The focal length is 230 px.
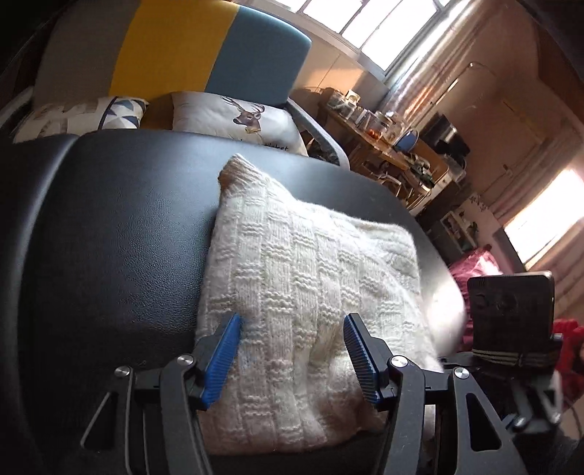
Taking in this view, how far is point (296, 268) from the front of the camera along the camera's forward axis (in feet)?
0.505

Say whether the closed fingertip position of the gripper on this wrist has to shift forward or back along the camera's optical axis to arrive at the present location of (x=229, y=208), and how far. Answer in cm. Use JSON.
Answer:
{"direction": "forward", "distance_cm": 5.1}

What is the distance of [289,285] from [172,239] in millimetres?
148

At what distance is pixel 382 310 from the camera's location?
16.4 centimetres

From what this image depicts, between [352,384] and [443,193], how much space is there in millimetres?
2868

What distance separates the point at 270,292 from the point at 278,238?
0.044 metres

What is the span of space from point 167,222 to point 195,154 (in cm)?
15.6

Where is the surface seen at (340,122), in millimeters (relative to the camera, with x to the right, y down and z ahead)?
(275, -748, 1079)

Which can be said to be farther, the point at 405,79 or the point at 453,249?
the point at 453,249

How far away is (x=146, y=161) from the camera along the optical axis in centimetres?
25.5

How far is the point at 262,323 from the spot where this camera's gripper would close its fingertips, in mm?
18

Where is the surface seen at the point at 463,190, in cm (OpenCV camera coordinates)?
(209.4, -80.1, 205.1)

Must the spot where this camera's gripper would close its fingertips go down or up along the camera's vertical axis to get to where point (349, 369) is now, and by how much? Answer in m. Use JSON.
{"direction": "down", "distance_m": 0.040}

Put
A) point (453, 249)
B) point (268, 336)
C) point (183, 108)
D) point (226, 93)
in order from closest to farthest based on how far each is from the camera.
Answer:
point (268, 336) < point (183, 108) < point (226, 93) < point (453, 249)

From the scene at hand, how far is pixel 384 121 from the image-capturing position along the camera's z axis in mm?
1135

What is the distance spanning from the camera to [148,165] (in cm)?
25.2

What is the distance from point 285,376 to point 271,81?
1.018 m

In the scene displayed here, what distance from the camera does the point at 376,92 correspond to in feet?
4.018

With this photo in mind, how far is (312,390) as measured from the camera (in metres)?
0.122

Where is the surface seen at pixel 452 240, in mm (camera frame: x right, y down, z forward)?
(1871, -175, 2123)

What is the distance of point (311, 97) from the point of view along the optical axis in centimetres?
113.3

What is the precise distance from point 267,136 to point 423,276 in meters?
0.647

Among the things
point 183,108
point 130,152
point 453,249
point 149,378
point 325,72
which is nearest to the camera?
point 149,378

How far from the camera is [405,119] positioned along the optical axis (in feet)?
4.087

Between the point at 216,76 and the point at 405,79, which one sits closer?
the point at 216,76

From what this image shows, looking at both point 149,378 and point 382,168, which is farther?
point 382,168

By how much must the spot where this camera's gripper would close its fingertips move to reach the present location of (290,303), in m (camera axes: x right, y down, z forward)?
(0.000, -0.006, 0.007)
